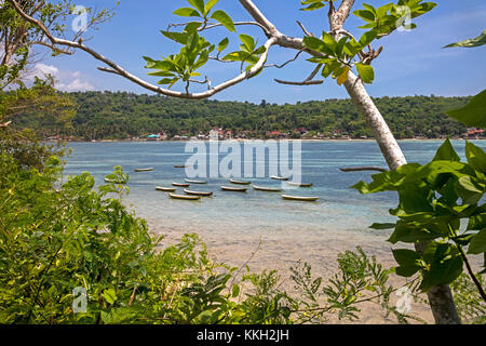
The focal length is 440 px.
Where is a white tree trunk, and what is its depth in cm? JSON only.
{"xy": [394, 161], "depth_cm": 338.8}
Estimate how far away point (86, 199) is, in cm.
341.4
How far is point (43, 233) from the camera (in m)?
3.383
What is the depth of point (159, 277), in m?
3.453
